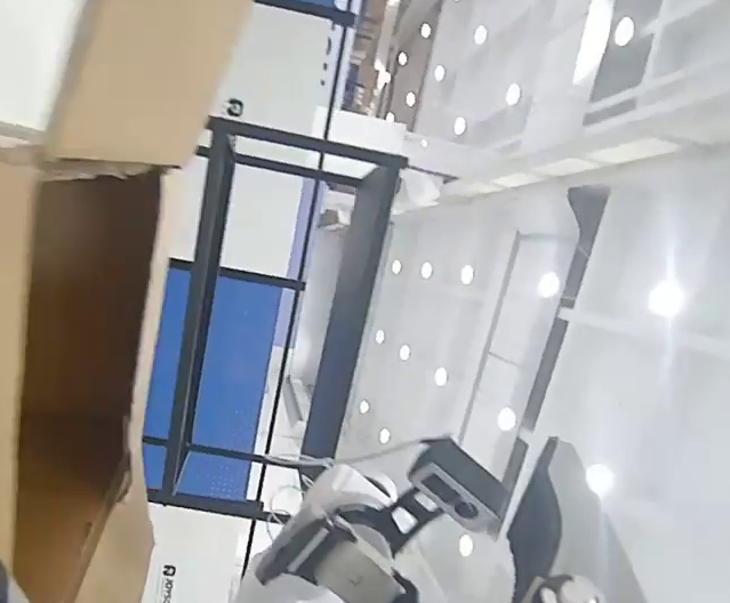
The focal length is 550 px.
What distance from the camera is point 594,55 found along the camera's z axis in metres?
5.369

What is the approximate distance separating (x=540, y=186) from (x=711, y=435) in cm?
284.8

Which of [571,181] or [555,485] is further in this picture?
[571,181]

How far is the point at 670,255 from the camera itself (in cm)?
504.1

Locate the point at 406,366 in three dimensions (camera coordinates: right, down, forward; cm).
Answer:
(51.8, 81.1, 705.9)

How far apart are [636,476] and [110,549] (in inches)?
214.34

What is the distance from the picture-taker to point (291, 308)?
128.57 inches

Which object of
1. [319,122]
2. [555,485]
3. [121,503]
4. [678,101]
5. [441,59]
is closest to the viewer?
[555,485]

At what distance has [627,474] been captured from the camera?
16.199ft

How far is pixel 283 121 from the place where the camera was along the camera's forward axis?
3.067 meters

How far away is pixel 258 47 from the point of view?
117.83 inches

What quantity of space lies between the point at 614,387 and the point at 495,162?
7.809 feet

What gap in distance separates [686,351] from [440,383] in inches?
101.53

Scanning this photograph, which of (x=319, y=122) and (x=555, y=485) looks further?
(x=319, y=122)

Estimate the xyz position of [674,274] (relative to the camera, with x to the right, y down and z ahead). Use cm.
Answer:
(250.7, -19.4, 495.2)

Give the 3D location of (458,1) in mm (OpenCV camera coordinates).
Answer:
(858, -2812, 5981)

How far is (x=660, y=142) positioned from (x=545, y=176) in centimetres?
115.7

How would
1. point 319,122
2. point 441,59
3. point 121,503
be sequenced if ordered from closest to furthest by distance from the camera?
point 121,503 → point 319,122 → point 441,59

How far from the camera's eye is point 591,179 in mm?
5869

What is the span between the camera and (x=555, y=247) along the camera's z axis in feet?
19.412

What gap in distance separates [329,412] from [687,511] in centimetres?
476.2

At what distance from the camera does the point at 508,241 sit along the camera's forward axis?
6280 millimetres

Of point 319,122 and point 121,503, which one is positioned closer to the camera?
point 121,503
